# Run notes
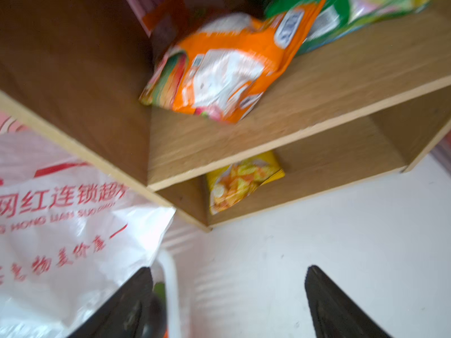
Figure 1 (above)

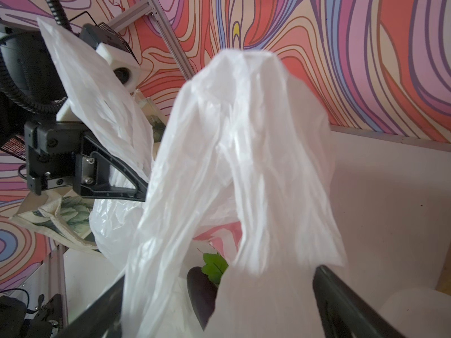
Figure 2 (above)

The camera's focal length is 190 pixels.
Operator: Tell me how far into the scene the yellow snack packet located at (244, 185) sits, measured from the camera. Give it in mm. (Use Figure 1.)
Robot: 295
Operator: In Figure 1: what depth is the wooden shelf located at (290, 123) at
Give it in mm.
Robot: 165
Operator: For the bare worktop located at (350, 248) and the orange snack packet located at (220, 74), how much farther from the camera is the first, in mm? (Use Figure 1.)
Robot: 84
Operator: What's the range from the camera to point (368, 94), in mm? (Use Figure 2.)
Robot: 385
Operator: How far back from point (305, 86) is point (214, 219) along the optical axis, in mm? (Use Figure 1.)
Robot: 131
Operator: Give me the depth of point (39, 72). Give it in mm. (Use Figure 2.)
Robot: 195
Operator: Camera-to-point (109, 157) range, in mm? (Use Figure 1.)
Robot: 149
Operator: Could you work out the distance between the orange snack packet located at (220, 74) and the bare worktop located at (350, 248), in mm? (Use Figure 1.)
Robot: 260
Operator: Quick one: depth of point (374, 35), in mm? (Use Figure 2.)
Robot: 319
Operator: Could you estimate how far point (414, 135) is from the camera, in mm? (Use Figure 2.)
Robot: 374
